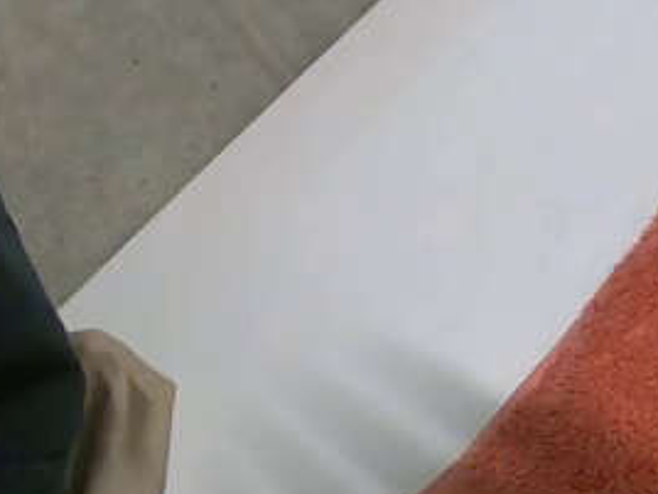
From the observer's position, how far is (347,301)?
1.345 ft

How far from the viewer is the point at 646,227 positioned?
12.68 inches

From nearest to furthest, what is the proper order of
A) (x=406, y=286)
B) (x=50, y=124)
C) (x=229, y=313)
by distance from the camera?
(x=406, y=286) < (x=229, y=313) < (x=50, y=124)

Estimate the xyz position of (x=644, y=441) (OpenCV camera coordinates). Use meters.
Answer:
(0.083, 0.051, 0.257)

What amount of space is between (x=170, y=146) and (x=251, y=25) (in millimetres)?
104

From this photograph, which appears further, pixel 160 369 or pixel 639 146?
pixel 160 369

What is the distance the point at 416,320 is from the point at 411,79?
224 mm

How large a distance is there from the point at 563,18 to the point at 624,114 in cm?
11.3

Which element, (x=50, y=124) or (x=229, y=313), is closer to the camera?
(x=229, y=313)

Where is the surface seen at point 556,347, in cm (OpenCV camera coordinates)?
(7.1, 3.2, 30.6)

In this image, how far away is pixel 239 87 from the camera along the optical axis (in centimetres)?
69.3

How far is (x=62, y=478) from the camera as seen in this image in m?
0.336

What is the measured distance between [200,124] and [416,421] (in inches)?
16.18

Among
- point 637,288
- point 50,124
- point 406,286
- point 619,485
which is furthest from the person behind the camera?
point 50,124

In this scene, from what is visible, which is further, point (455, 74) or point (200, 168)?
point (200, 168)

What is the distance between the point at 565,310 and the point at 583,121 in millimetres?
109

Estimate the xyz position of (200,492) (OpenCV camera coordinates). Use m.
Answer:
(-0.049, 0.094, 0.368)

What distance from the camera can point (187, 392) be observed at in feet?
1.439

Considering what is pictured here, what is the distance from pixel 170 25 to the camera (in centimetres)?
66.4

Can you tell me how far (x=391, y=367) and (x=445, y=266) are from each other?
0.167ft

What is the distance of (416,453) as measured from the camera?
0.310m

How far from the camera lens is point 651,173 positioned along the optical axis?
0.342 metres

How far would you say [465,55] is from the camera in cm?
52.4
